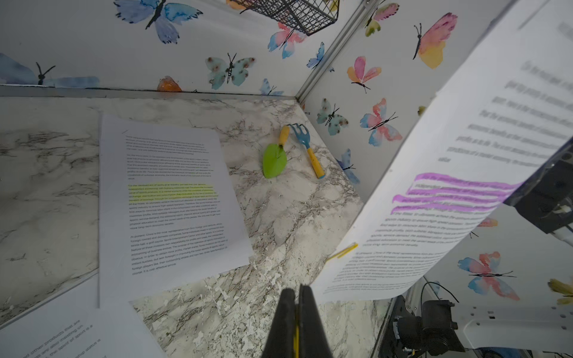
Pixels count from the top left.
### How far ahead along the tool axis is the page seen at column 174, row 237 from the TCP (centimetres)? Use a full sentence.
Counting only the direction the gripper points, the page seen at column 174, row 237 is ahead of the jaw tips by 19.7 cm.

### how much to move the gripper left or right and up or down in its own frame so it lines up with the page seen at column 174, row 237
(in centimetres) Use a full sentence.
The sideways and vertical offset from the gripper's axis to the page seen at column 174, row 237 is 19.1 cm left and 13.9 cm down.

